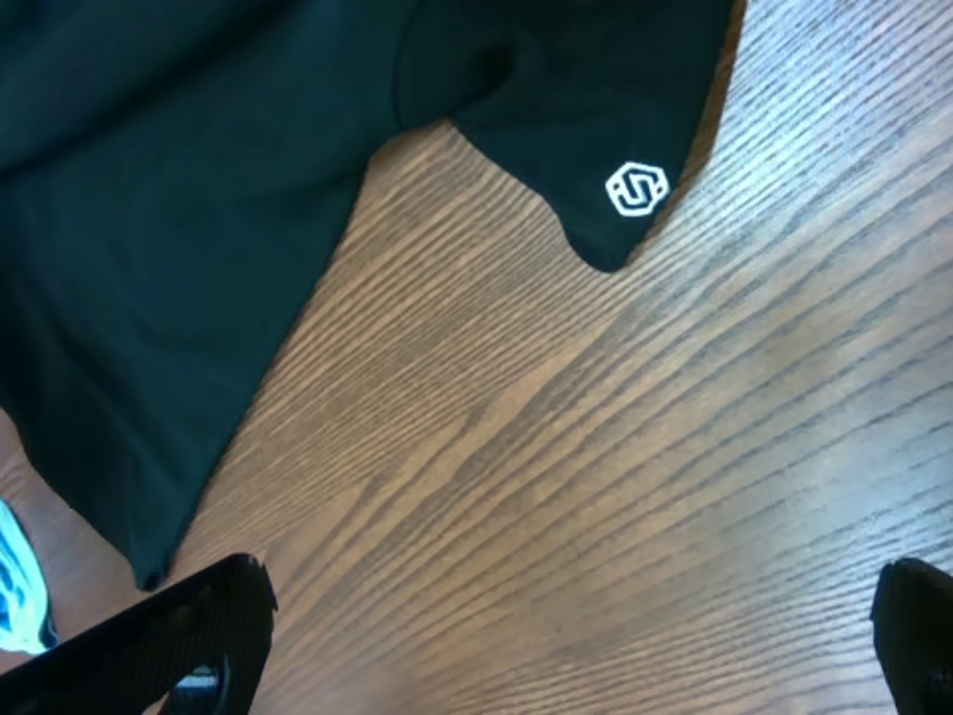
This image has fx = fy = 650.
the logo alignment move from the tool axis - Right by 1.9 centimetres and up by 3.6 centimetres
the black garment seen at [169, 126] alignment move from the tool axis - Left by 18.8 centimetres and up by 4.5 centimetres
the black garment distance along gripper axis - 24.0 centimetres
TCP approach distance the logo - 12.5 centimetres
